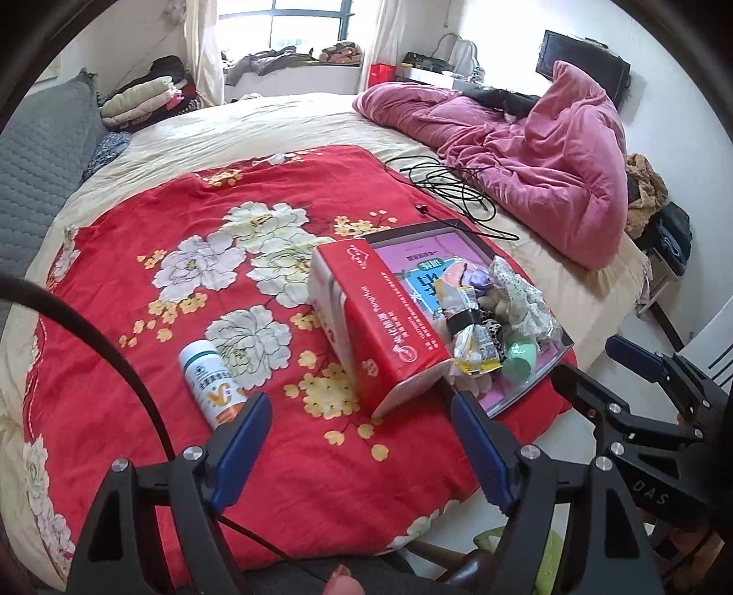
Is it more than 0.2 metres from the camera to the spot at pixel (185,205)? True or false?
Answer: True
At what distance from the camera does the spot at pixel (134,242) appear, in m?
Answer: 0.398 metres
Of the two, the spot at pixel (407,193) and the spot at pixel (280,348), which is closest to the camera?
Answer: The spot at pixel (280,348)
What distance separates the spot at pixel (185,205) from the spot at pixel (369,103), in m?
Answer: 0.825 metres
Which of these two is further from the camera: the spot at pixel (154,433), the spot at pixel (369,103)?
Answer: The spot at pixel (369,103)
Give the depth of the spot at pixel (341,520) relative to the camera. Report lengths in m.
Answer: 0.210 metres
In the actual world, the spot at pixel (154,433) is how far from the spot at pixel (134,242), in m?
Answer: 0.392 metres
